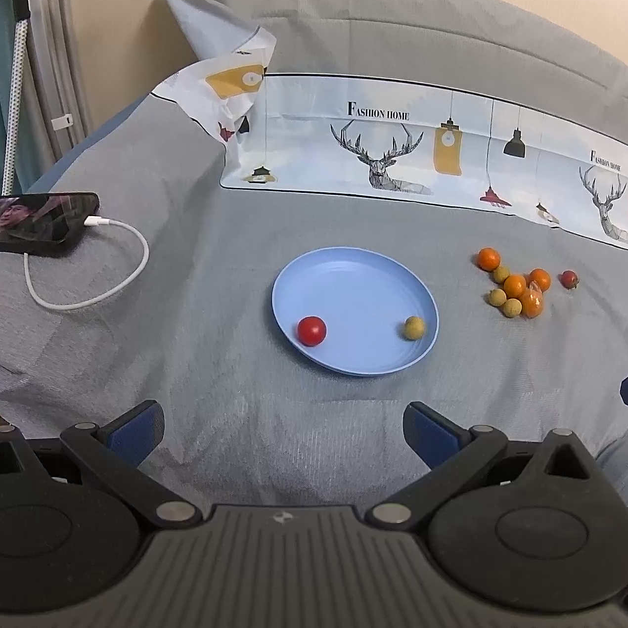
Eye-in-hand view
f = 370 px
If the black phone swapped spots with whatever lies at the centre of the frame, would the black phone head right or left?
right

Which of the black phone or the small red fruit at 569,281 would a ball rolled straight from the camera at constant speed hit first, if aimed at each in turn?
the black phone

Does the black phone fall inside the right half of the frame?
no

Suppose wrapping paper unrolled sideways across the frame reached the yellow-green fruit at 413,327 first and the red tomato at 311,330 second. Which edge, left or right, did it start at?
right

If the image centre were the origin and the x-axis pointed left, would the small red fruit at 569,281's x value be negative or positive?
negative

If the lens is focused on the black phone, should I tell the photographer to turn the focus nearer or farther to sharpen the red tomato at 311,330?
farther

